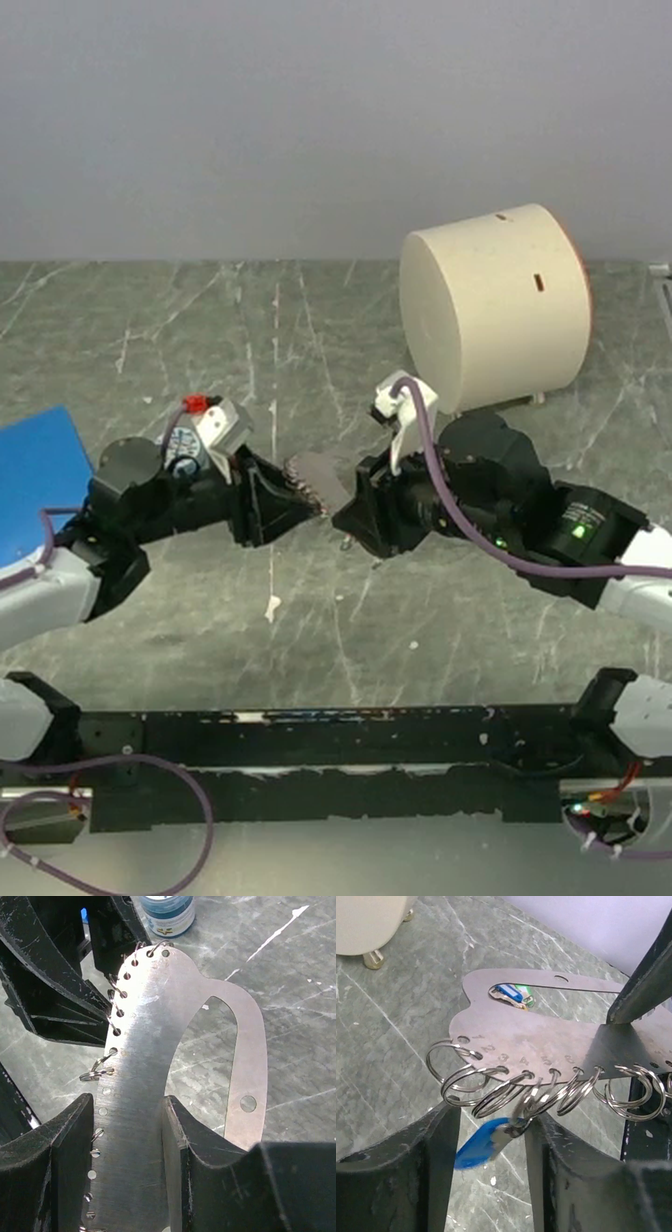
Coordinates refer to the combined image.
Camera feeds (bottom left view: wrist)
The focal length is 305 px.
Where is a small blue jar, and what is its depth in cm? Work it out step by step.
Pixel: (169, 912)
Edges: (145, 917), (195, 917)
Size in the image = 195 - 145 = 50 px
Real size ≈ 6.4 cm
Distance = focal length · real size / size in the image = 305 · 6.4 / 50 = 39.0 cm
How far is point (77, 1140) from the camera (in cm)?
10.6
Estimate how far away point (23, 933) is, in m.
0.138
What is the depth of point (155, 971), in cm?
15.7
